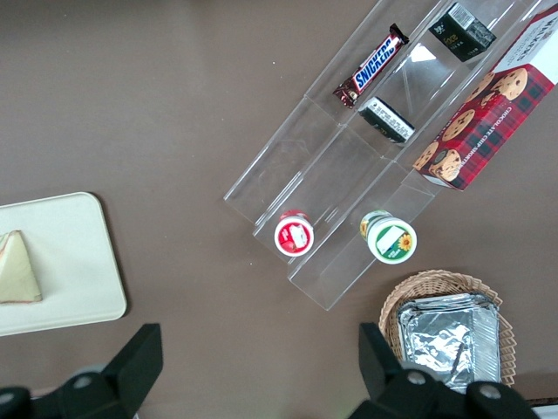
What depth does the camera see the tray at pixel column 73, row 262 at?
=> Approximately 65.5cm.
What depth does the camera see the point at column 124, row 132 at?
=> Approximately 60.2cm.
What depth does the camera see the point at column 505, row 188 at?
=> Approximately 58.8cm.
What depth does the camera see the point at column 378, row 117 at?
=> Approximately 44.3cm.
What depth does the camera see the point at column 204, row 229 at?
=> Approximately 62.9cm.
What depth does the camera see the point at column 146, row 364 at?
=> Approximately 12.5cm.
